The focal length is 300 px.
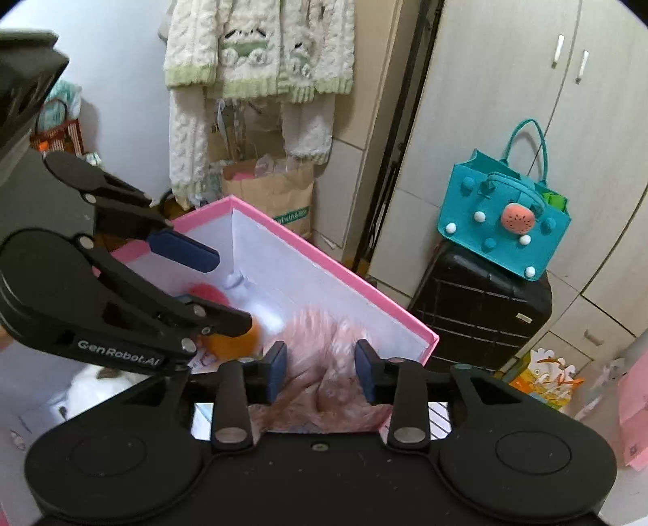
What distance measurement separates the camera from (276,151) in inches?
43.35

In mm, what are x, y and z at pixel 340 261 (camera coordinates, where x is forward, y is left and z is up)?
(1347, -98, 83)

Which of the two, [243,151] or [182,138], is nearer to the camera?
[182,138]

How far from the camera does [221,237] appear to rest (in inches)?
10.48

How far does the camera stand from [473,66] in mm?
545

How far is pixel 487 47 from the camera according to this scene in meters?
0.49

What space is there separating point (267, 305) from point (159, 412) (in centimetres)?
23.8

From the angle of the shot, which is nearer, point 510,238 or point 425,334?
point 425,334

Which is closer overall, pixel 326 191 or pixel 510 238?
pixel 510 238

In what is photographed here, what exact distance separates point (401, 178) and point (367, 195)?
0.31 metres

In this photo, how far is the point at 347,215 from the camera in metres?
1.18

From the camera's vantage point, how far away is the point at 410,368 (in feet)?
0.31

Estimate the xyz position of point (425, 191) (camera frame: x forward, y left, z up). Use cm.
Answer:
(83.4, -31.8, 26.5)

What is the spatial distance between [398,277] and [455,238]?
404 mm

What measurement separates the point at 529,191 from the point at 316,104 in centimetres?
73.9

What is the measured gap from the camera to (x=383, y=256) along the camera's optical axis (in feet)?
3.45

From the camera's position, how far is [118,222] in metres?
0.14

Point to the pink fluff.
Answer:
(324, 344)
